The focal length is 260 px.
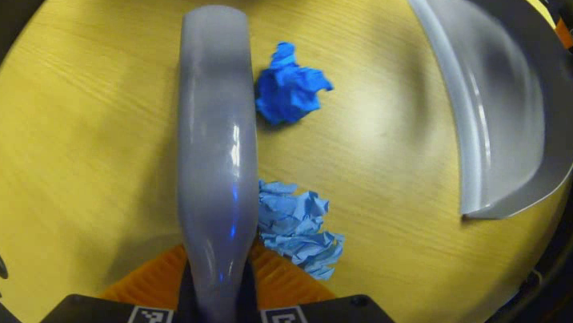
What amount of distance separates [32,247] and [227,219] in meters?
0.20

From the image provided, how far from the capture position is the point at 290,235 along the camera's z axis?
131 millimetres

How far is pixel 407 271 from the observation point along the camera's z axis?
0.509 ft

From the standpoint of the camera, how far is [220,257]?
3.95 inches

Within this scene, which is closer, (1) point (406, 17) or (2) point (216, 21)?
(2) point (216, 21)

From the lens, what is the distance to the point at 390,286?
0.506 feet

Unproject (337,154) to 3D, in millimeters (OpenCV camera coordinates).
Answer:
(31, -4, 154)

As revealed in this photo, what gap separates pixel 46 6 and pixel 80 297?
1.082 feet

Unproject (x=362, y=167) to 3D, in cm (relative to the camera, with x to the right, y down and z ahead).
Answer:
(4.7, 0.5, 15.5)

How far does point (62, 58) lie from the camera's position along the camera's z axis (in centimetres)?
13.9

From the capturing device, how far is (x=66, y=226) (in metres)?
0.14

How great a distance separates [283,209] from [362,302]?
6.8 centimetres

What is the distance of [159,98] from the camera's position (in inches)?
5.72

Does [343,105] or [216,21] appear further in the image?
[343,105]

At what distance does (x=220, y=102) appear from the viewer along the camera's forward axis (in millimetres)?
108

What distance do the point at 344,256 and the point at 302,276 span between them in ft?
0.17

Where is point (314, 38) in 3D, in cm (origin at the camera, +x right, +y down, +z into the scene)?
(2.4, -9.2, 15.5)

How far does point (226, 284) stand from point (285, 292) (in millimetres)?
26

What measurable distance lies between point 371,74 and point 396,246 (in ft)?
0.42

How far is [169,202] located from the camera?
14.3 centimetres

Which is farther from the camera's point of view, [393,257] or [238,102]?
[393,257]
